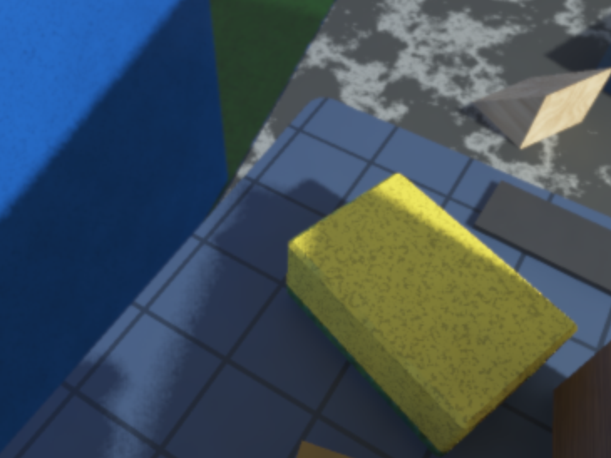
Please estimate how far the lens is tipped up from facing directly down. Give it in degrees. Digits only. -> 36
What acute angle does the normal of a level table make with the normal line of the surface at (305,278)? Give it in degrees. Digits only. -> 89
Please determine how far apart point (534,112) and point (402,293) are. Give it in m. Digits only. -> 0.14
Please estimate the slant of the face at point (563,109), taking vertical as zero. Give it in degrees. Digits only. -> 0
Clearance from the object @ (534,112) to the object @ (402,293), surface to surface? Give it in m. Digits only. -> 0.09
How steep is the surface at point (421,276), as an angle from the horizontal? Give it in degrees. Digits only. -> 0
